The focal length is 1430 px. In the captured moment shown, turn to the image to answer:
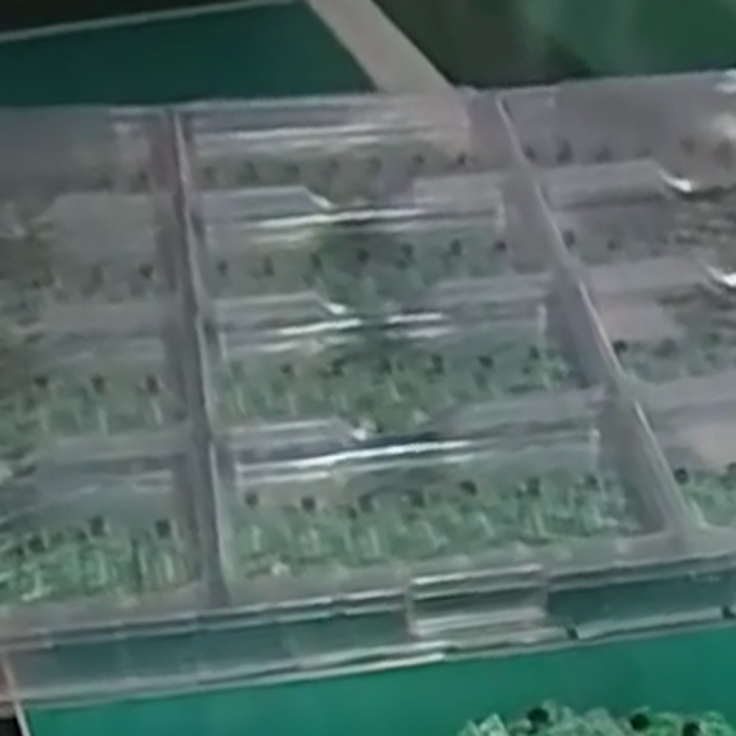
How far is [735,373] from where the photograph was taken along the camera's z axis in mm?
646

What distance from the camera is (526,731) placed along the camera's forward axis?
1.598ft

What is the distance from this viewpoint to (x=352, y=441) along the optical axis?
1.991 ft

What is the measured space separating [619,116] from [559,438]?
0.958 feet

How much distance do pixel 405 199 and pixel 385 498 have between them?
0.233 metres

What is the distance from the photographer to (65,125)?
2.707 feet

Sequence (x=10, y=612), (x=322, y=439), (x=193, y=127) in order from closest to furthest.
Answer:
(x=10, y=612) → (x=322, y=439) → (x=193, y=127)

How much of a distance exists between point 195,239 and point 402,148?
0.144 meters

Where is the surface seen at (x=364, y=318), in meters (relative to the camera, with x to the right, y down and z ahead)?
(-0.001, -0.023, 0.692)

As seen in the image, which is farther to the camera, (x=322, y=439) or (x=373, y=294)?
(x=373, y=294)

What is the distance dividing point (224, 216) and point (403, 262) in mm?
99

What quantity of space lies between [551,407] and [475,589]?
11.8cm

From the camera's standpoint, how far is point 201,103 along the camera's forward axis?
83.7 centimetres

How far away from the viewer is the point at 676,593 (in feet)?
1.729

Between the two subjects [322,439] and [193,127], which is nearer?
[322,439]

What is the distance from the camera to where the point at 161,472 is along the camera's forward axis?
0.596 metres

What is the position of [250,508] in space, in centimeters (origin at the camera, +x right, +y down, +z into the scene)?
(-4.7, 5.7, 58.3)

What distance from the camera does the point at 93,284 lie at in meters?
0.720

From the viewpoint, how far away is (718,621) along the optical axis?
529mm

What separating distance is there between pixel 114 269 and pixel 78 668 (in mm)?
290

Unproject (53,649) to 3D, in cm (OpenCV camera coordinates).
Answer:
(-11.2, 10.0, 51.0)

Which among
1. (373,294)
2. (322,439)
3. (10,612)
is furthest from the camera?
(373,294)
